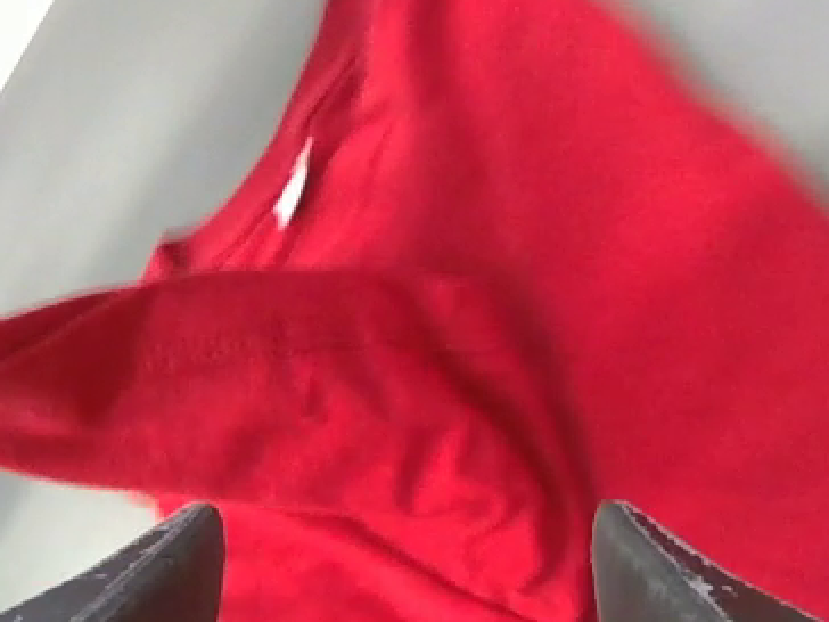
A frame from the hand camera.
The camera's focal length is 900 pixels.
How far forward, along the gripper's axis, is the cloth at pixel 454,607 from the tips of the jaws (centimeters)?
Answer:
4.3 cm.
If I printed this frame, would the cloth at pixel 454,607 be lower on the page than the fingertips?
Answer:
Yes.
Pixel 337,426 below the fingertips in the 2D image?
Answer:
No.
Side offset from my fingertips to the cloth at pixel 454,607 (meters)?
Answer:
0.012 m to the right.
